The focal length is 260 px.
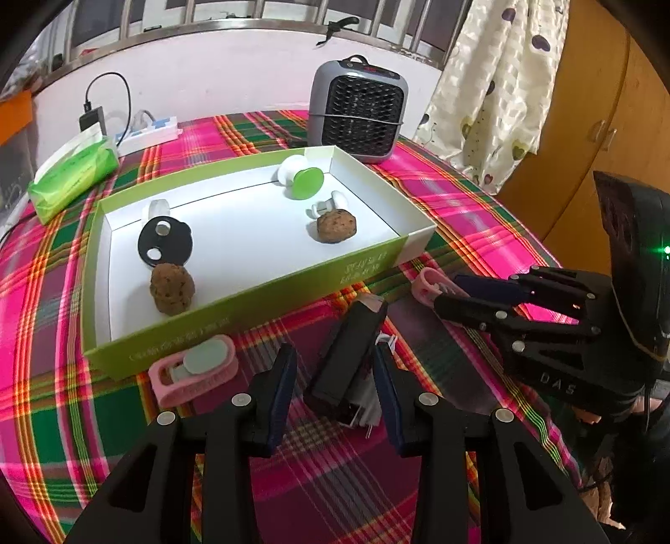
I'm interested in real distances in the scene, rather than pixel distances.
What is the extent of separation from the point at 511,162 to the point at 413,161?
53.5cm

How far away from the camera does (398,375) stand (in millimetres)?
90

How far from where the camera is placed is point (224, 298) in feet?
0.36

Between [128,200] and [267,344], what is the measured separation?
0.567 feet

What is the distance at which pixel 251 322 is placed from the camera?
0.449 feet

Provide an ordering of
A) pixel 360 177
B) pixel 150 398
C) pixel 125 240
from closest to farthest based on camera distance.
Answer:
pixel 150 398 → pixel 125 240 → pixel 360 177

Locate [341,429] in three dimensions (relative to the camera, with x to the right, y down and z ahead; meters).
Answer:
(0.003, 0.074, 0.116)

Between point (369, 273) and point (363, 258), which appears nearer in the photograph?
point (363, 258)

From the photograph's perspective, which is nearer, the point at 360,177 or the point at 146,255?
the point at 146,255

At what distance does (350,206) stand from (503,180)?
2.435 feet

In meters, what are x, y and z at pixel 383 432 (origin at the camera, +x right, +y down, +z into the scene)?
(0.025, 0.078, 0.118)

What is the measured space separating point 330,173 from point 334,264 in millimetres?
171

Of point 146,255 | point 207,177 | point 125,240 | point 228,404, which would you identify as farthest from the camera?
point 207,177

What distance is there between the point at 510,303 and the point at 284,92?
0.58 meters

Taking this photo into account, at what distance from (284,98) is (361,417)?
1.982 ft

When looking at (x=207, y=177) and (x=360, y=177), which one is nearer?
(x=207, y=177)

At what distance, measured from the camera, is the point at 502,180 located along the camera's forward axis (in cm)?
67.0

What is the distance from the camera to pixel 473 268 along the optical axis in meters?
0.22

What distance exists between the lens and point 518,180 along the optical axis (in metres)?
0.72

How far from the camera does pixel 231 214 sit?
0.652 feet

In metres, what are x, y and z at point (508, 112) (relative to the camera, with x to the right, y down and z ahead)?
(0.529, -0.522, 0.516)

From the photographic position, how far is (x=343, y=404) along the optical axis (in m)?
0.11

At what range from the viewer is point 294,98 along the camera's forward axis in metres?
0.47
